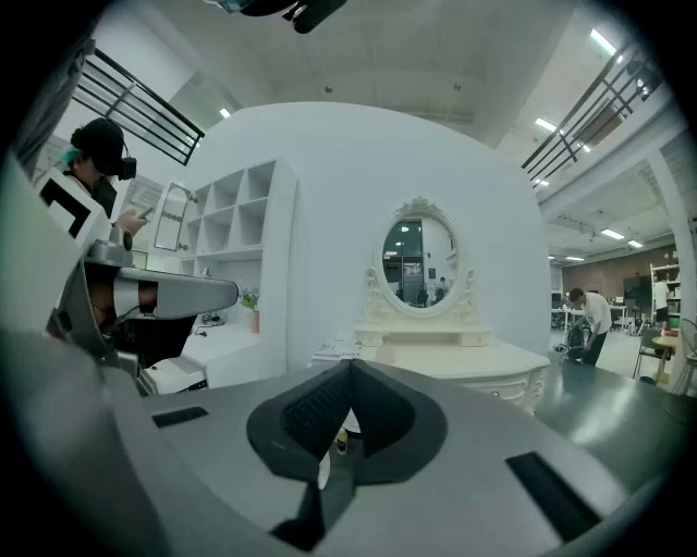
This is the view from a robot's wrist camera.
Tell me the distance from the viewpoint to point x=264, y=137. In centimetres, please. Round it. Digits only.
124
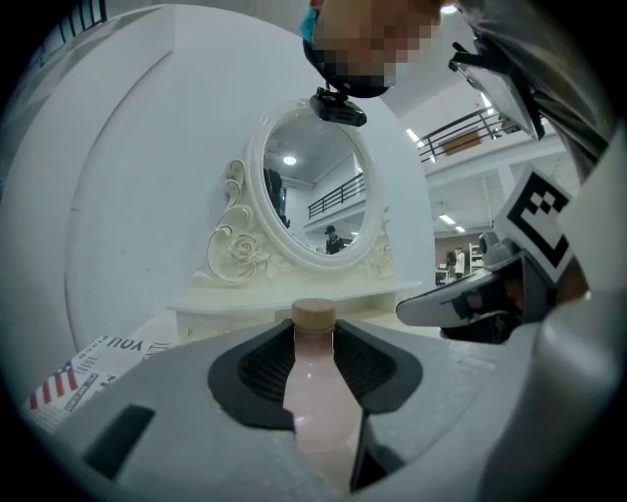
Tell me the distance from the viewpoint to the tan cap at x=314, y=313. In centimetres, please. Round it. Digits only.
10
